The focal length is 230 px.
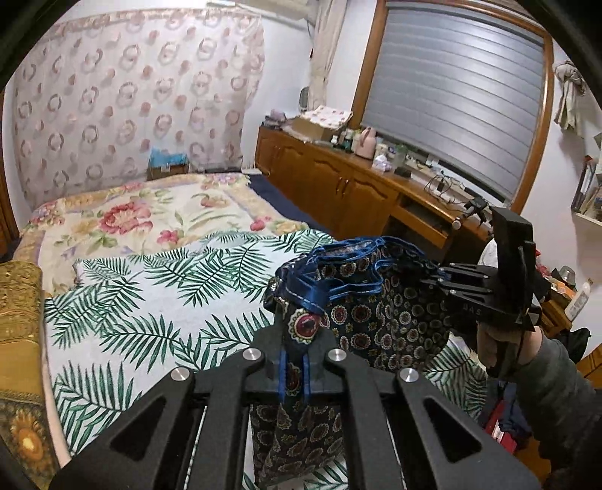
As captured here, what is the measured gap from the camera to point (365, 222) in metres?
1.474

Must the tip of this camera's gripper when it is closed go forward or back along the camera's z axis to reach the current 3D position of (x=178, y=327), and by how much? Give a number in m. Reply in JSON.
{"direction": "forward", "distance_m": 0.117}

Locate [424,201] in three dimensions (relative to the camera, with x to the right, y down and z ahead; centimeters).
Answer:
(73.5, -29.2, 114.5)

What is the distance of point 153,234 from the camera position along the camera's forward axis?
0.759 meters

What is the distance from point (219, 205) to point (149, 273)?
794mm

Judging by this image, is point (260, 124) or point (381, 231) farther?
point (260, 124)

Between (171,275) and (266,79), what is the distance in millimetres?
2204

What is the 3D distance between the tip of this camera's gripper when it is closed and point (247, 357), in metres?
0.056

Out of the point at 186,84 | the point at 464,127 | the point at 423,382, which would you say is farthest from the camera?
the point at 186,84

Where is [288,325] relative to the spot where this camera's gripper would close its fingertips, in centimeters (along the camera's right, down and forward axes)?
(-0.2, -0.6, -3.9)

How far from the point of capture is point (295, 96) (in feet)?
6.621

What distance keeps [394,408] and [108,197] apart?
4.394 feet

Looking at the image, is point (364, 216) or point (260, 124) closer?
point (364, 216)

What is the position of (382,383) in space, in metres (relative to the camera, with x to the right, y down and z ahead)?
(0.031, 0.045, 0.068)

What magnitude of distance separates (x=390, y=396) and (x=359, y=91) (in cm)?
217.2

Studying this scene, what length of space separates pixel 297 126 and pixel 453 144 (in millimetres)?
1254

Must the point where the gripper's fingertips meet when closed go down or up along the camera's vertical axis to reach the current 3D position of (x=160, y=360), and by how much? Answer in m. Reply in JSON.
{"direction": "down", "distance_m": 0.083}

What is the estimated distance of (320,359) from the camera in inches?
3.22

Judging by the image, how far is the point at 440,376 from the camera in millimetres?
246

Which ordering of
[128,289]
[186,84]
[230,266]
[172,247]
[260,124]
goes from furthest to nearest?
[260,124] > [186,84] > [172,247] > [230,266] > [128,289]

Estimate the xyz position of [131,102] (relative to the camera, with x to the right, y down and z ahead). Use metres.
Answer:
(-1.250, -1.158, 1.164)

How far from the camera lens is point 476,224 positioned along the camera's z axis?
1.016 metres

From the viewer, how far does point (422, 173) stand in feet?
4.741

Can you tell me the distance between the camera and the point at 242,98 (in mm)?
1709

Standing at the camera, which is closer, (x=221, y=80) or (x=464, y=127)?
(x=464, y=127)

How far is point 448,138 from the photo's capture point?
1246mm

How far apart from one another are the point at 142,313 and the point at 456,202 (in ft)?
5.496
